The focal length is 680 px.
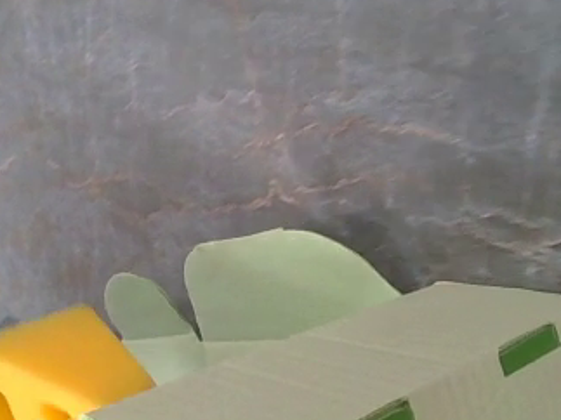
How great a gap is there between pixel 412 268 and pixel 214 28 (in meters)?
0.104

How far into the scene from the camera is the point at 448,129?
164mm

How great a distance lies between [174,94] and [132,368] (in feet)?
0.432

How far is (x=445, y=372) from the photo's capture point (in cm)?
11.1

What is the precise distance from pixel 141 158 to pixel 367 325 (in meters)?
0.157

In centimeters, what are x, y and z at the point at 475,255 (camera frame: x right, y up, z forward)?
(4.6, -1.1, 16.3)

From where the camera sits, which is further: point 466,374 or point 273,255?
point 273,255

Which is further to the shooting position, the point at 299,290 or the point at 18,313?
the point at 18,313

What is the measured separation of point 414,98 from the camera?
170 mm

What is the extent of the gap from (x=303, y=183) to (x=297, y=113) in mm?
20

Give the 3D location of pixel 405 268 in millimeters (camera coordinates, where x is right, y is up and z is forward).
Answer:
(33, -15, 179)

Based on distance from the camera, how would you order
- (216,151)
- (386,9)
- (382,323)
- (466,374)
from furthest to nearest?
(216,151), (386,9), (382,323), (466,374)

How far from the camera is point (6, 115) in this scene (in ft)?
1.225

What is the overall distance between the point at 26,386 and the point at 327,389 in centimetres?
6.0

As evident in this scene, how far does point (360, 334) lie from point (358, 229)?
5.8cm

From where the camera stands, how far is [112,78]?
0.279 m

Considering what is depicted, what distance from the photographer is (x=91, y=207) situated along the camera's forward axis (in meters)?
0.313

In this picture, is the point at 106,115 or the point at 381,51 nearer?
the point at 381,51

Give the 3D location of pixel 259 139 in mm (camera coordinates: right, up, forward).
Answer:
(-7, 22, 216)

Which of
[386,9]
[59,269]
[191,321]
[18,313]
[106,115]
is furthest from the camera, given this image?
[18,313]

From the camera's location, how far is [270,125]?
0.211m

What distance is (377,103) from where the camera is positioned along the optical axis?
0.586 feet

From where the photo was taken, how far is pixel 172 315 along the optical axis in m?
0.268
